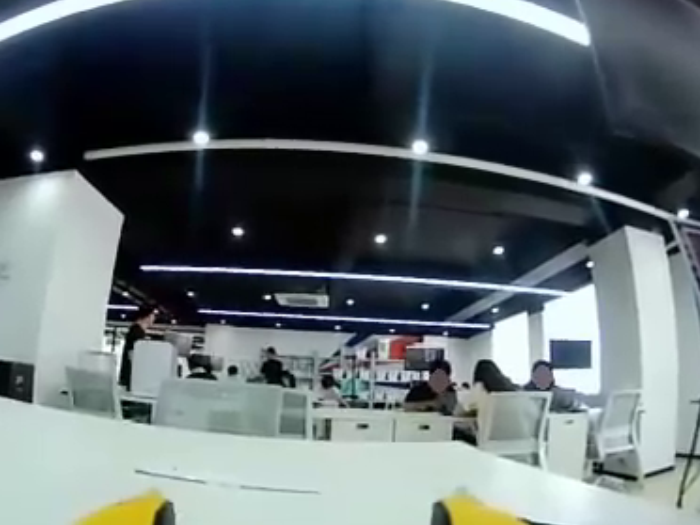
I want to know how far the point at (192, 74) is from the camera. 2.4 m.
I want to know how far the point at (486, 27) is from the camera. 2.0 m.
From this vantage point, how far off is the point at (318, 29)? 2.1 m.
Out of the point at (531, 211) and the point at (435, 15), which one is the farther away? The point at (531, 211).
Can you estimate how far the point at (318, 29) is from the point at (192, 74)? 0.9 m.
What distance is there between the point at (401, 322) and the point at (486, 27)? 4.3 m.
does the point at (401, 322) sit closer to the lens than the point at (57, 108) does No.
